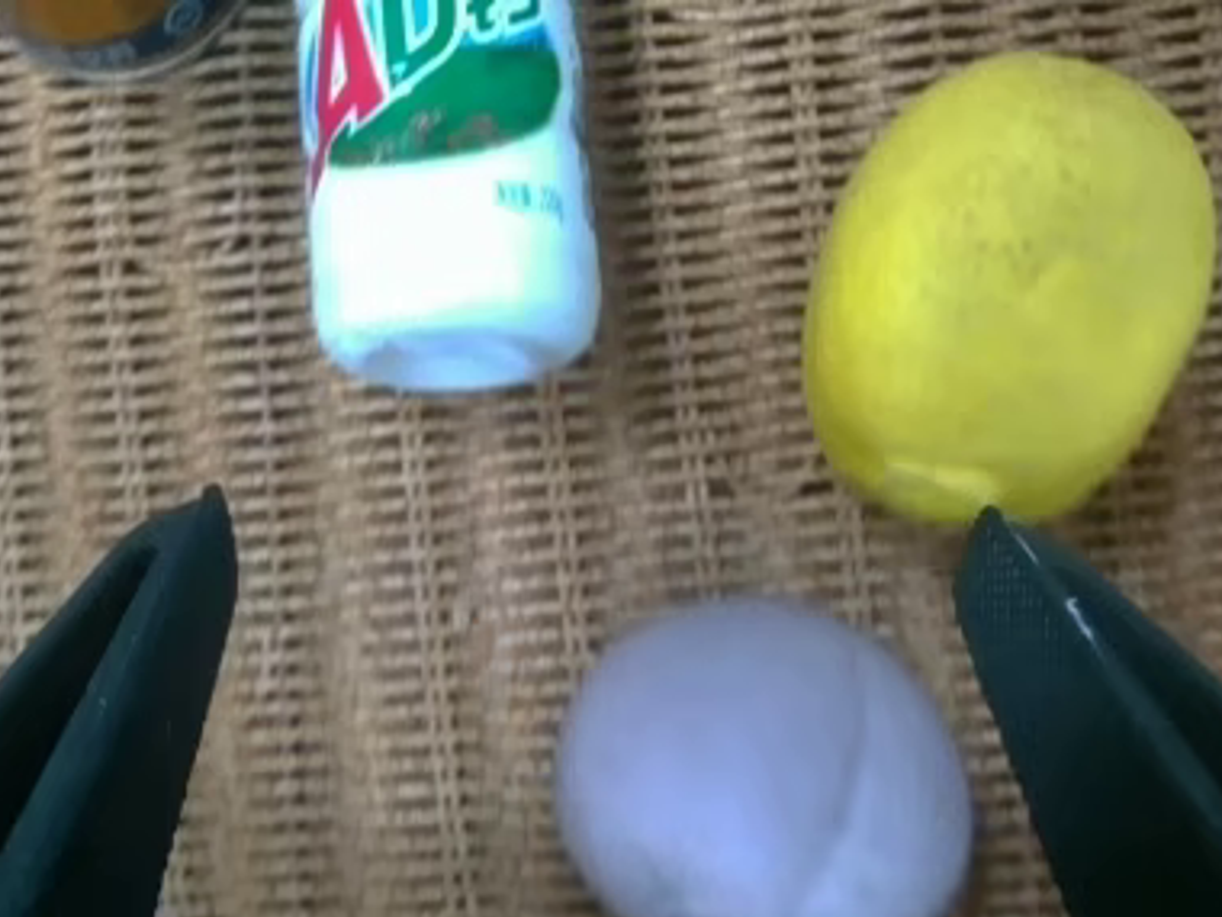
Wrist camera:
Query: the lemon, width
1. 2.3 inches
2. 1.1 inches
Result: 1
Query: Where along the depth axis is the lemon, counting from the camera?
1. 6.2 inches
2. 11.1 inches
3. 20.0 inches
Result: 1
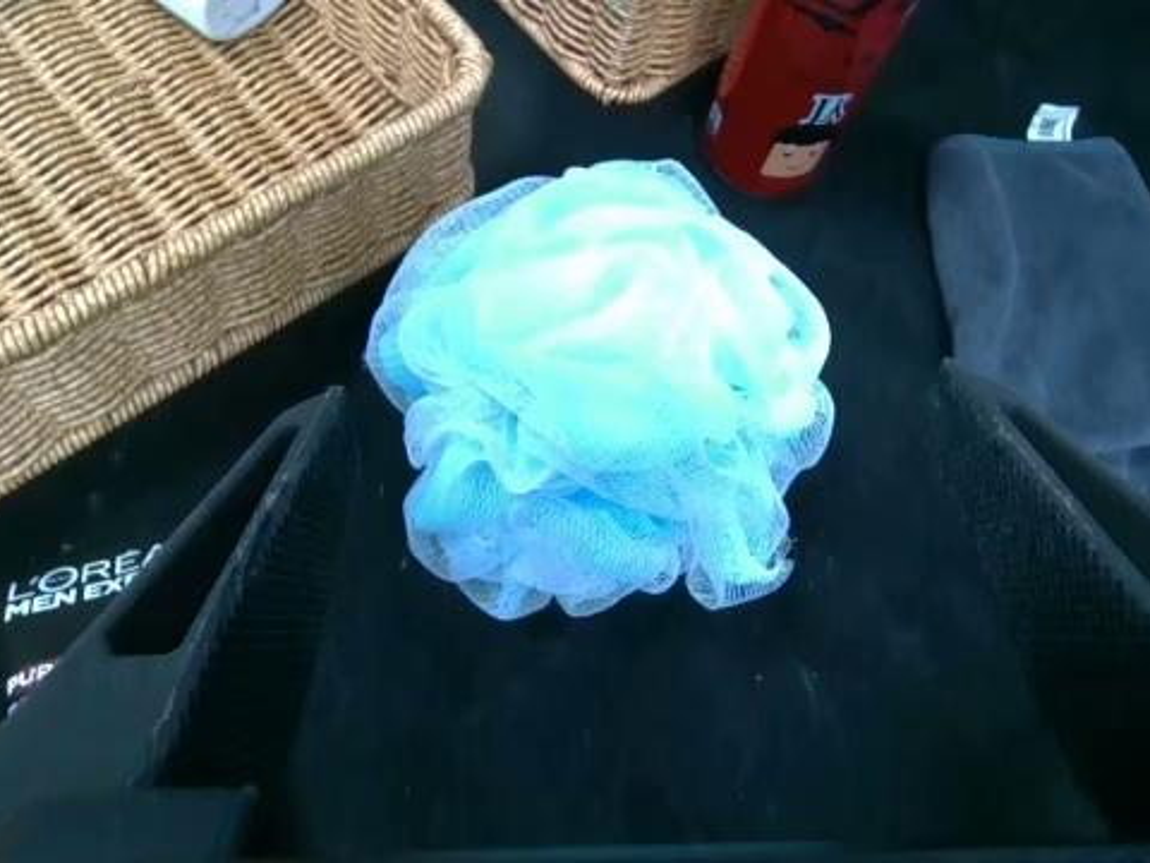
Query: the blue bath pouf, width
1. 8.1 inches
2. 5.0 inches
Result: 2
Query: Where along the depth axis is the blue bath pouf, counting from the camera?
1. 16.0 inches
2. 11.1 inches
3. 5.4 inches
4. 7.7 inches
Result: 4
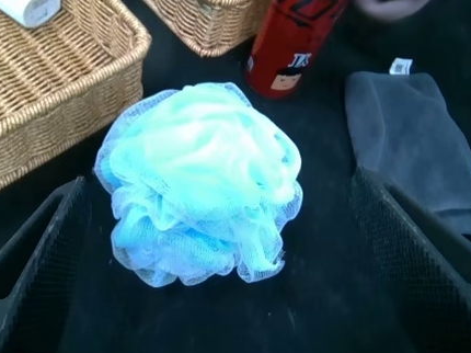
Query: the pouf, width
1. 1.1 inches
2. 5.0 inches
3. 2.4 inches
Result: 2
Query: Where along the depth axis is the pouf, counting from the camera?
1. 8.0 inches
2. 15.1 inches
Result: 1
